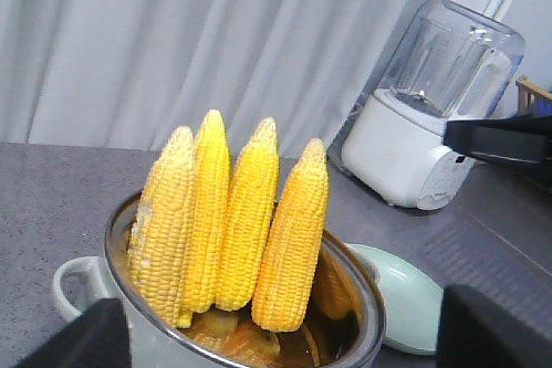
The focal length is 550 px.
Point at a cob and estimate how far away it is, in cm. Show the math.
Pixel: (283, 290)
Edge pixels: (272, 331), (319, 140)
Size in the image = √((319 − 272)² + (331 − 140)²) = 197 px
Actual size ≈ 18.1 cm
Depth = focal length × actual size / size in the image = 550 × 18.1 / 197 = 50.5 cm
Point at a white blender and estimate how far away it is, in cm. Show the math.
Pixel: (455, 61)
Edge pixels: (384, 198), (482, 16)
Size in the image = √((482 − 384)² + (198 − 16)²) = 207 px
Actual size ≈ 36.1 cm
Depth = focal length × actual size / size in the image = 550 × 36.1 / 207 = 95.9 cm
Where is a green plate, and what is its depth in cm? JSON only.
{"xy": [410, 295], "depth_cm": 76.3}
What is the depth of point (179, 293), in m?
0.43
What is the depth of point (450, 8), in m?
0.97
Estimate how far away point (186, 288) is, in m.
0.46
